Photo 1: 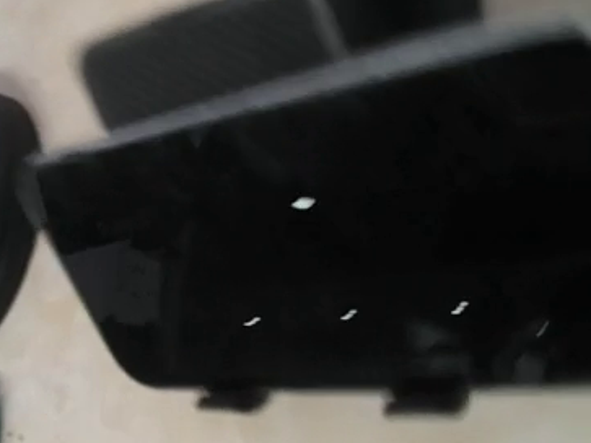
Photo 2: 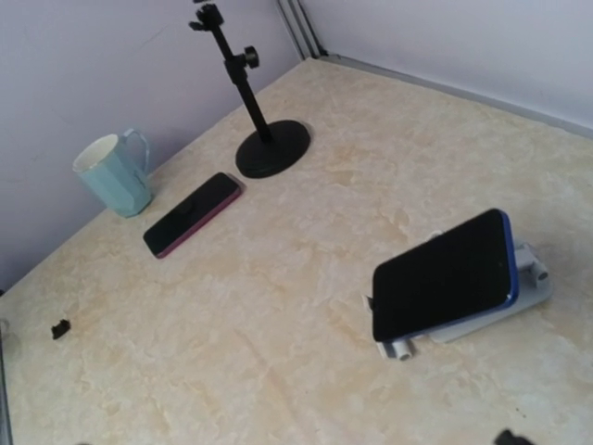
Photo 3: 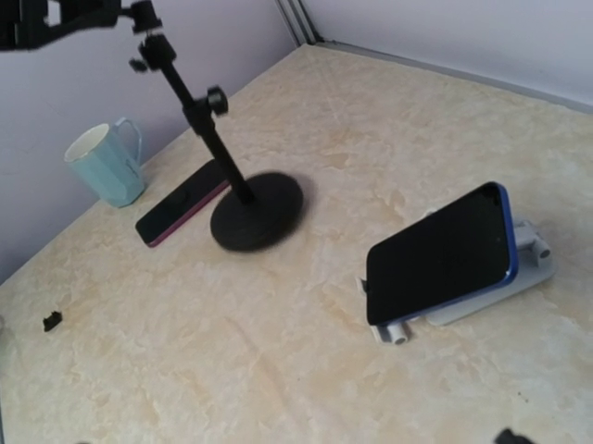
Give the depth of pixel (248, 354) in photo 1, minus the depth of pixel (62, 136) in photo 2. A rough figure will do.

-54 cm.

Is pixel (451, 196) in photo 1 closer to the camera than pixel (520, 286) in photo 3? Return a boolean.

True

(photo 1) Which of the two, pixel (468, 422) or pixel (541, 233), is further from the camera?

Pixel (468, 422).

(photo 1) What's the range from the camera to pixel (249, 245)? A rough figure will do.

17 cm.

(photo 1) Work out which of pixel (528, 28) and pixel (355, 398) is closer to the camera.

Pixel (528, 28).

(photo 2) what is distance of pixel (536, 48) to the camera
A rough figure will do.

48 cm.

